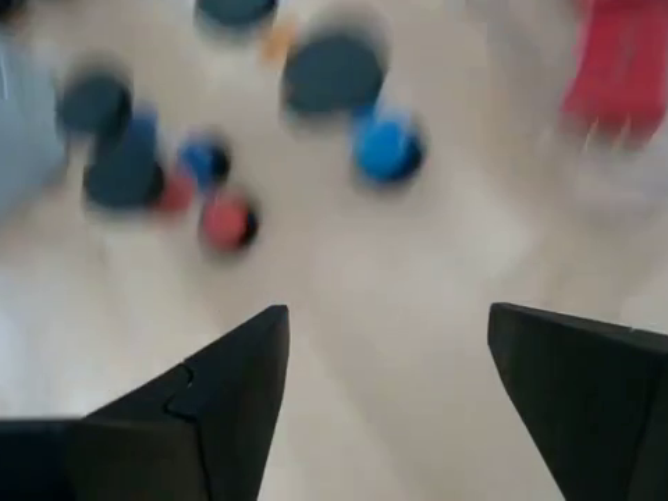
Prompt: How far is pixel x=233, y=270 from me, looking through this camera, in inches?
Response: 12.0 inches

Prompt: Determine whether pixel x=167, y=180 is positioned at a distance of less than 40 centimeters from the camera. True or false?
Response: true

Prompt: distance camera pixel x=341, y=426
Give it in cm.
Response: 25.9 centimeters

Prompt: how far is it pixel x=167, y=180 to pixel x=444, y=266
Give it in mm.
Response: 152 millimeters

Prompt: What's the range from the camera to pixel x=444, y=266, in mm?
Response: 255 millimeters

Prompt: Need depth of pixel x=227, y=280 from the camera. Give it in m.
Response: 0.304 meters

